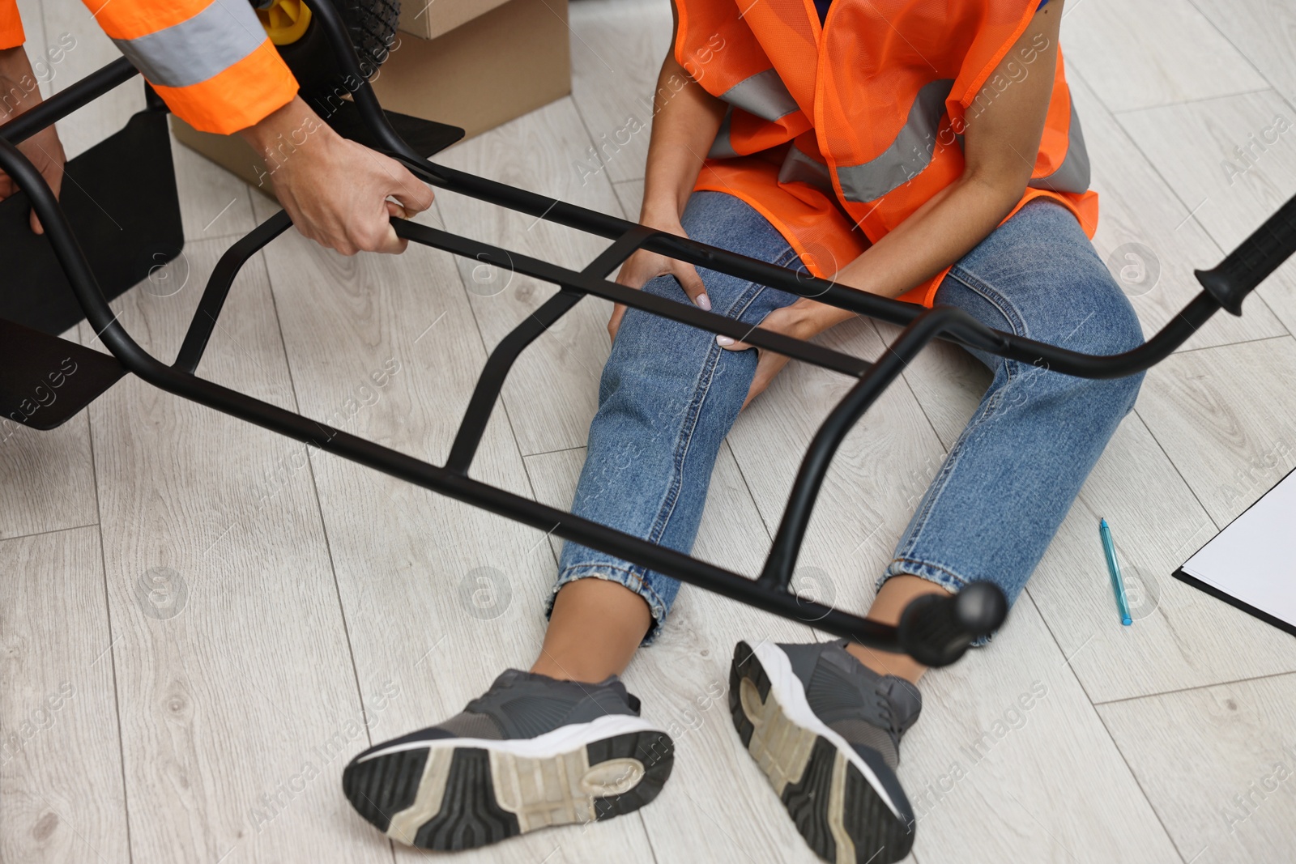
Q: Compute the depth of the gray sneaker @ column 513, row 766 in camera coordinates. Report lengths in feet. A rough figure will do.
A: 5 feet
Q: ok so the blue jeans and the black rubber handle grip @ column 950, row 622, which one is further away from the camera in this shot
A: the blue jeans
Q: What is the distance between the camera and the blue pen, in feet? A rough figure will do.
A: 6 feet
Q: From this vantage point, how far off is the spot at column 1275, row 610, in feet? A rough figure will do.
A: 5 feet
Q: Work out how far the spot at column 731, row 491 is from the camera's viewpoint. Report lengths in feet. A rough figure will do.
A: 6 feet
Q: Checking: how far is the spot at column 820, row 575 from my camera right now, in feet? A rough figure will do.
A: 6 feet
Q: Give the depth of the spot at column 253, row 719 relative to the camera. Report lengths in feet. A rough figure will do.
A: 5 feet
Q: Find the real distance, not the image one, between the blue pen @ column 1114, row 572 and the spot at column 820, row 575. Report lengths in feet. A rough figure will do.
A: 1 foot
